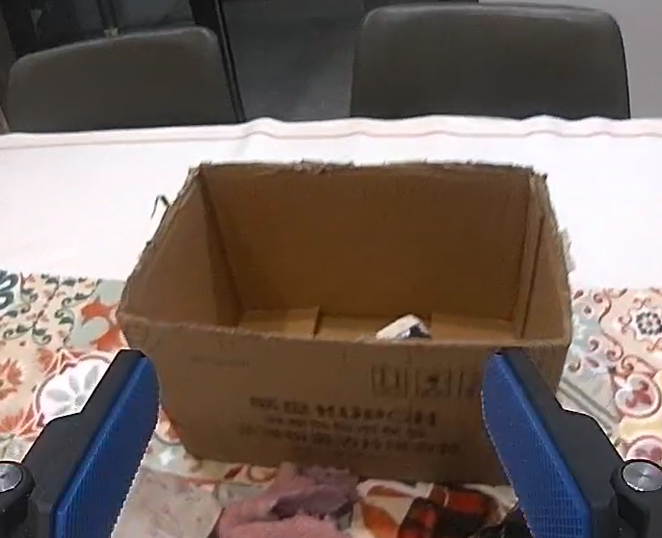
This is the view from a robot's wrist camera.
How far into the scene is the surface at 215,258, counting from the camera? around 42.9 cm
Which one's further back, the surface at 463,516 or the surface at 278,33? the surface at 278,33
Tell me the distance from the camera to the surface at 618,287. around 47.1 cm
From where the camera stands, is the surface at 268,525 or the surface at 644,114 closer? the surface at 268,525
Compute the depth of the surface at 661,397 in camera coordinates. around 38.4 cm
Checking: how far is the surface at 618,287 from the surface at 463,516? around 25.0 cm
